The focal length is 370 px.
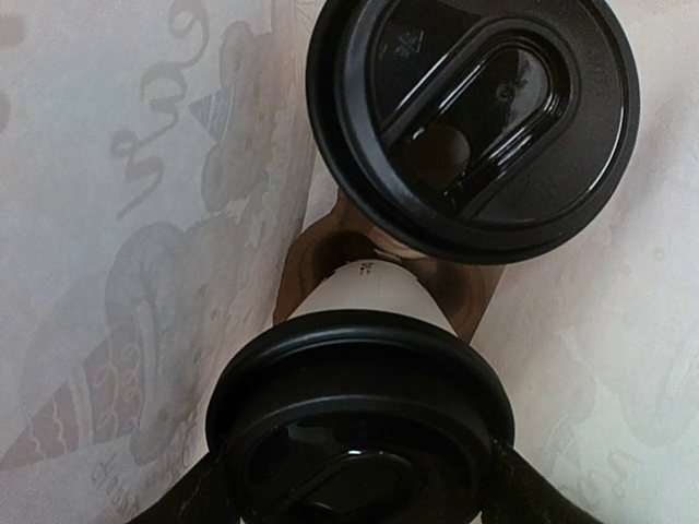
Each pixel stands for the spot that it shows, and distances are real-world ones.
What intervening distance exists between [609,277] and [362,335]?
0.15 meters

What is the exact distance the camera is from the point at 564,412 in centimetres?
17.3

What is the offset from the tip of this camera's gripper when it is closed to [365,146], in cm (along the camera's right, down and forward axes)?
(0.1, -8.6, 0.2)

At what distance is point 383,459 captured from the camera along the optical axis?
0.226 ft

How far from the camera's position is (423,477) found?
0.07 metres

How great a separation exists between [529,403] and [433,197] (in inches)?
6.01

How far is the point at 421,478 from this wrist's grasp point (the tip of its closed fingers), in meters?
0.03

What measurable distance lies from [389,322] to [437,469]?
0.116 feet

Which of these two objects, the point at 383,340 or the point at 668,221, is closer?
the point at 383,340

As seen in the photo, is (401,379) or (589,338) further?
(589,338)

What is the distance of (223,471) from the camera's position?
71 mm

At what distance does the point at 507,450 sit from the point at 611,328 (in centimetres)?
12.5

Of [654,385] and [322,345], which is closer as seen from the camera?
[322,345]

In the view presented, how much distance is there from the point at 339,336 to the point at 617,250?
0.15 meters

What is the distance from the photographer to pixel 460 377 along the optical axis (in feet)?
0.27

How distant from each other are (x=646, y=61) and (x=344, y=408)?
205mm

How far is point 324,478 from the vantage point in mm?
70

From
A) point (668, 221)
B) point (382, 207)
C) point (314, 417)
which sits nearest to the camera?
point (314, 417)

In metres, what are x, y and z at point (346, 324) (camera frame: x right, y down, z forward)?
(-0.002, 0.012, 0.078)

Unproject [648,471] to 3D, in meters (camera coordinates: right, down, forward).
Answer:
(0.158, 0.109, 0.135)

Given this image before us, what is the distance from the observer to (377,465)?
0.230ft

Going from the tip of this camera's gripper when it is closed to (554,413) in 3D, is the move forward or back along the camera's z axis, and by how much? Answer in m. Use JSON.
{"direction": "forward", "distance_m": 0.084}

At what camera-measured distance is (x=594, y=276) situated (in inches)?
6.33

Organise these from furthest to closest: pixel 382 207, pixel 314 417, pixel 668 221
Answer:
pixel 668 221, pixel 382 207, pixel 314 417

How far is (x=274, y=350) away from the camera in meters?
0.08

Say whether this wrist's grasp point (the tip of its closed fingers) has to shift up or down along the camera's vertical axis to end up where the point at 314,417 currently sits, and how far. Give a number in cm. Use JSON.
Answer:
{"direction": "up", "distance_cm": 2.4}

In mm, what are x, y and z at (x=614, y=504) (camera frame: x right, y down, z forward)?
(149, 136, 146)
